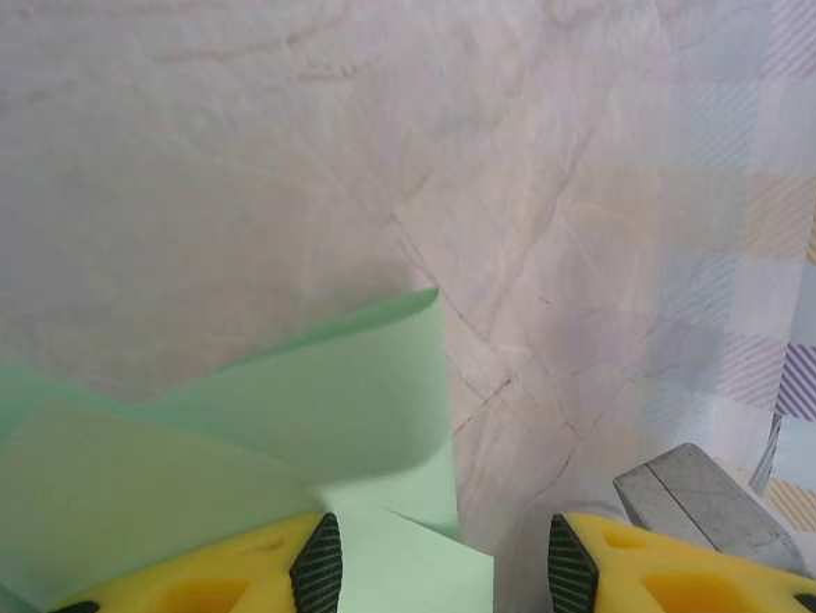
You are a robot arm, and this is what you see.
### offset fingertips→the green paper at (415, 594), gripper frame, all three axes
(in centimetres) Count right and up and forward as positive.
-0.5, -2.6, +1.1

